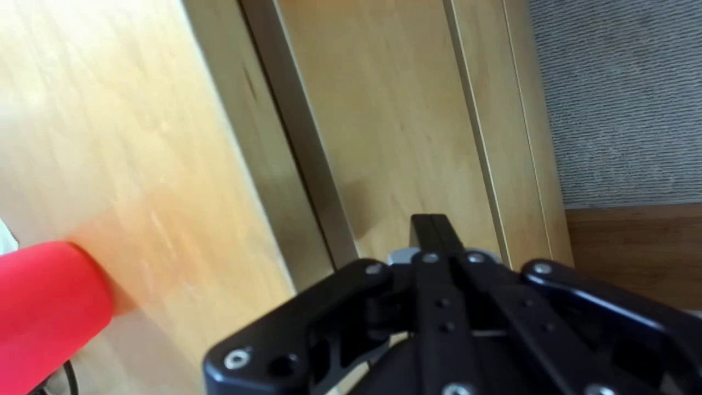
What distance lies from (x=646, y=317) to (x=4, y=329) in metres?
0.243

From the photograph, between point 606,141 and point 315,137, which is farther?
point 606,141

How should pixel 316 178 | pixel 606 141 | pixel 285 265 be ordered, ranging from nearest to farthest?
1. pixel 285 265
2. pixel 316 178
3. pixel 606 141

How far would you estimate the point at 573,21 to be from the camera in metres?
0.768

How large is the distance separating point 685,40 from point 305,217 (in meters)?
0.854

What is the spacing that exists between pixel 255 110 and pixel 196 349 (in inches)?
5.27

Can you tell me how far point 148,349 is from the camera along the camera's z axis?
0.769 feet

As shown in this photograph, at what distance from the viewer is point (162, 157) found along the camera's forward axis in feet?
0.500

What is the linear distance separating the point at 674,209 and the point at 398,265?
0.934 meters

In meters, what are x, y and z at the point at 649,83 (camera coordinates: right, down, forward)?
(0.550, -0.216, 0.748)

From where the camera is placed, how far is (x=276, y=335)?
0.092m

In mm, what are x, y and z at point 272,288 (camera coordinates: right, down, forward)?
(-30, 34, 152)

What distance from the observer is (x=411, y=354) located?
3.46 inches

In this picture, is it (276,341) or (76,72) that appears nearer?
(276,341)

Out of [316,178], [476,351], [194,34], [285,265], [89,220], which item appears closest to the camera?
[476,351]

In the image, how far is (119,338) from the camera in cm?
25.0

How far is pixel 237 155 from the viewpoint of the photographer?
0.432ft

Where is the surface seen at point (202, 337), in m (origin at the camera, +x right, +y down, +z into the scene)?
(-0.073, 0.067, 0.196)

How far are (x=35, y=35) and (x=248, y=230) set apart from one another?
117 mm

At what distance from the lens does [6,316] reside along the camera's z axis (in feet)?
0.599

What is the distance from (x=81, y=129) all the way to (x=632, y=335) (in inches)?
8.19

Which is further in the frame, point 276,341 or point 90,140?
point 90,140

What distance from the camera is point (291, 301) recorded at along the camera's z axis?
0.343 ft
